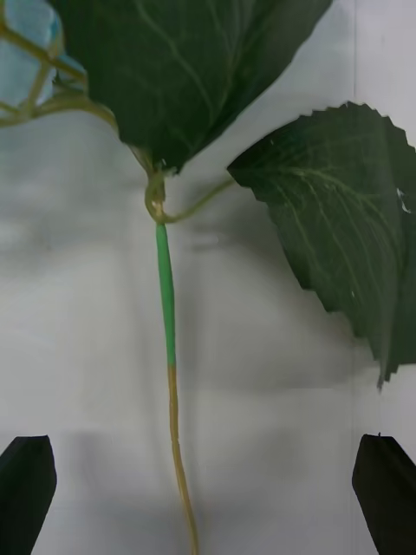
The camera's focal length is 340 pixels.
In the real scene, the surface at <306, 467> and the surface at <169, 409> are separated by 2.2in, point to point.
Measured in 3D, the distance from the surface at <305, 442> to the surface at <88, 346> is 3.4in.
The camera sees the surface at <74, 503> at a depth of 4.8in.
The distance between the lens and the surface at <70, 218> is 4.7in.
